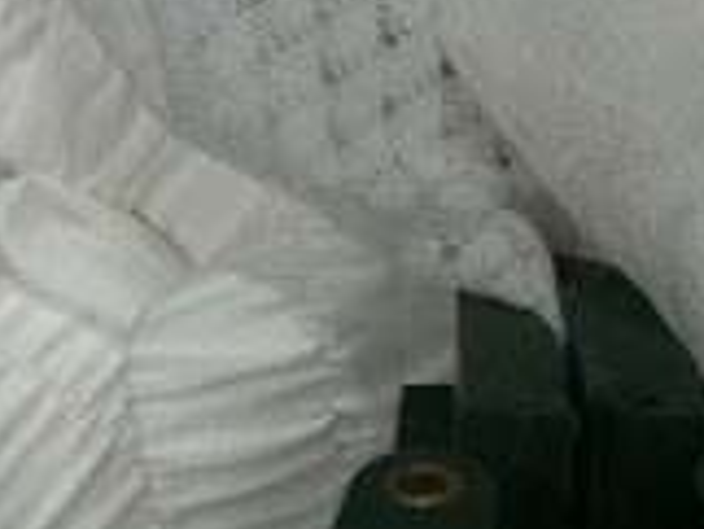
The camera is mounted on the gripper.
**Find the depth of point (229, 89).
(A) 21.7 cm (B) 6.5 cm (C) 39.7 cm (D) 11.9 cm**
D

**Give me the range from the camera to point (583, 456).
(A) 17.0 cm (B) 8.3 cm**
B

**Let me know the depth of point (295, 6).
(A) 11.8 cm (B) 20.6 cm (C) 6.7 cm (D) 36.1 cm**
A

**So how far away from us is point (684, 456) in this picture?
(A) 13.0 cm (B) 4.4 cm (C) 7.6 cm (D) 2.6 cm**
C

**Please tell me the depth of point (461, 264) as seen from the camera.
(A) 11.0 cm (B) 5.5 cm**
A

